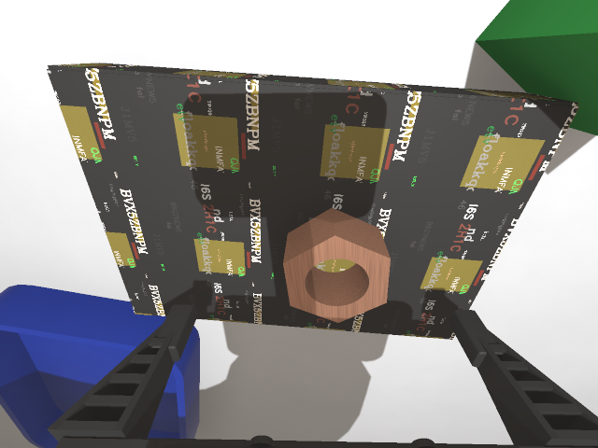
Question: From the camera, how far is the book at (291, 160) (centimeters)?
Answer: 10.4 cm, roughly.

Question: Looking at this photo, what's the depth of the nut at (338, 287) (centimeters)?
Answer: Around 12.2 cm.

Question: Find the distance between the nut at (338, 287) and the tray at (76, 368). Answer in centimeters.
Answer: Looks like 24.3 cm.

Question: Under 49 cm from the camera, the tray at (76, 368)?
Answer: Yep.

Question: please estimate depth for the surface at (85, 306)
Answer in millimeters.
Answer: About 179 mm.

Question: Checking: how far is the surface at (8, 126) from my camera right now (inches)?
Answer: I'd estimate 5.1 in.

